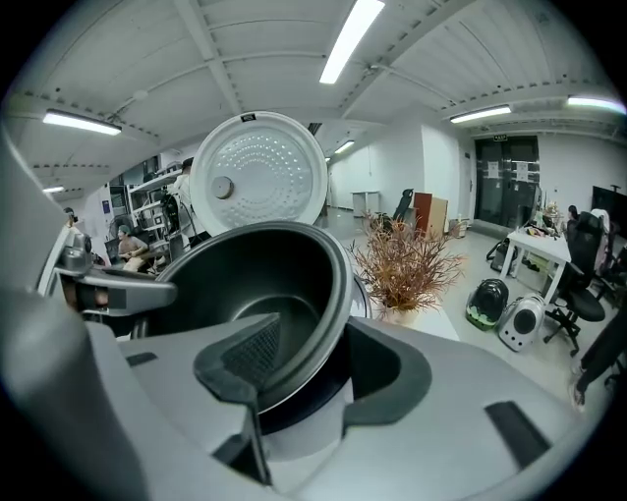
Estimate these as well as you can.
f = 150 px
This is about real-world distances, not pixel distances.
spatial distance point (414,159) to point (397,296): 3.37 meters
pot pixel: (244,285)
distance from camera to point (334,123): 2.58 meters
